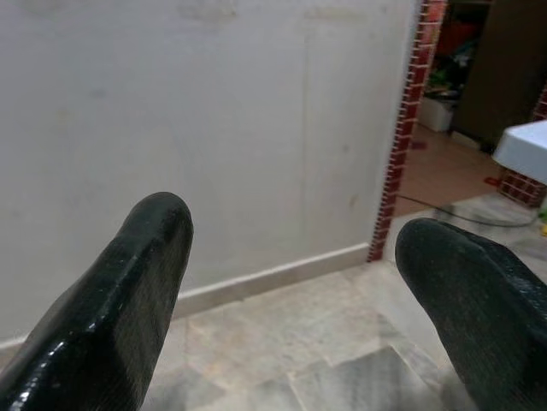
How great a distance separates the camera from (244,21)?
0.784 meters

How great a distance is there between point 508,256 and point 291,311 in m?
1.076

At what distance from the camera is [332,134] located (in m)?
0.973

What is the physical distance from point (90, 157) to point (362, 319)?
0.883m

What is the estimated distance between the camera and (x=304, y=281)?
47.31 inches

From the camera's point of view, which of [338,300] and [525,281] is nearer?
[525,281]

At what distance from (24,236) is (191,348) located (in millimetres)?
513

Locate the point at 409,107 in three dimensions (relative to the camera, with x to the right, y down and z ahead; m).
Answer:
(0.382, -0.273, 0.998)

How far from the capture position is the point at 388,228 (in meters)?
1.223

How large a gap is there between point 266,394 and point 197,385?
0.588ft

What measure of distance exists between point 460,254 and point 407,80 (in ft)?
3.278

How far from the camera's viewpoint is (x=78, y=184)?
0.809 metres

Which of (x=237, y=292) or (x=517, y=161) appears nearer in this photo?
(x=517, y=161)

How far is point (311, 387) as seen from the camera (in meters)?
0.908

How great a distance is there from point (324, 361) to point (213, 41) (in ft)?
2.846

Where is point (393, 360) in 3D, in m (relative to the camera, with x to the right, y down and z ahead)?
(0.328, 0.440, 0.972)

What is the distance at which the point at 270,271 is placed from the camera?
1.130m

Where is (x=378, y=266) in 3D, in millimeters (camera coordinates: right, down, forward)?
(369, 231, 1264)

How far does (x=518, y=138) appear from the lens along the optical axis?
45.5cm

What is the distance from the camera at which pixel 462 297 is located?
76 millimetres

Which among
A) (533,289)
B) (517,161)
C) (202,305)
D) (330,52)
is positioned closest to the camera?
(533,289)

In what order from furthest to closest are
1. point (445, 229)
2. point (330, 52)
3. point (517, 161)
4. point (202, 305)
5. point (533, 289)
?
point (202, 305), point (330, 52), point (517, 161), point (445, 229), point (533, 289)
